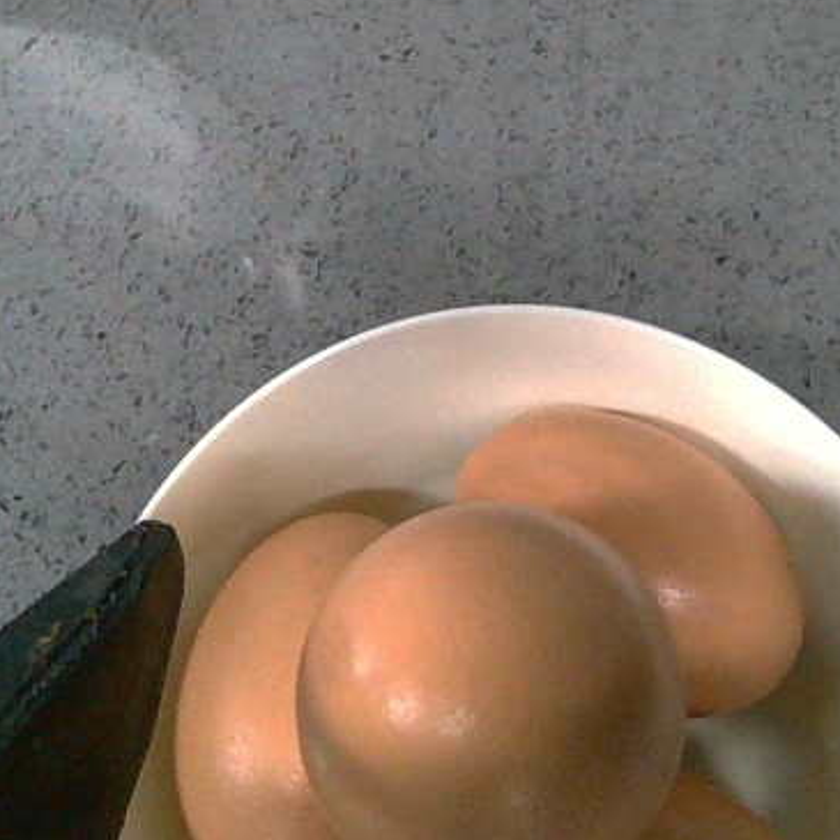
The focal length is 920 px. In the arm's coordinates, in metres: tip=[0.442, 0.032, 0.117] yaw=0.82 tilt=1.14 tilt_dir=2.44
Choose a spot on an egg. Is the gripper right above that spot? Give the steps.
Egg: pixel (493, 698)
Spot straight below the gripper: (529, 548)
Offset right in the image ≈ -0.003 m
Offset up in the image ≈ -0.019 m
Image right, in the arm's axes = (cos(yaw), sin(yaw)) = (cos(0.82), sin(0.82)) = (0.682, 0.731)
Image up, in the arm's axes = (-sin(yaw), cos(yaw)) = (-0.731, 0.682)
Move = offset right * image right + offset up * image up = -0.003 * (0.682, 0.731) + (-0.019) * (-0.731, 0.682) = (0.012, -0.015) m
Goal = tip + move = (0.442, 0.032) + (0.012, -0.015) = (0.454, 0.017) m
Length of the move = sqrt(0.012^2 + (-0.015)^2) = 0.019 m
Lined up (within 0.02 m)? 0.019 < 0.02, so yes
